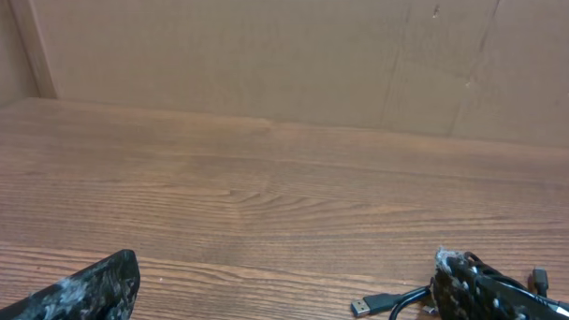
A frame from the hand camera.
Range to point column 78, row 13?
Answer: about 55cm
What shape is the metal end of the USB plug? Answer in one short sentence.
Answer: The metal end of the plug is rectangular.
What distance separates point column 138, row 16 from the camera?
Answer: about 55cm
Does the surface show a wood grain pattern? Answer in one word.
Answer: Yes
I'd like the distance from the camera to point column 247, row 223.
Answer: about 35cm
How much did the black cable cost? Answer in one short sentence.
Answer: I can't tell the cable's price from a photo.
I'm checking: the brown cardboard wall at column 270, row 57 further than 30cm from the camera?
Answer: yes
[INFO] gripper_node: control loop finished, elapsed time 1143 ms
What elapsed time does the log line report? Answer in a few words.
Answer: 1143 ms
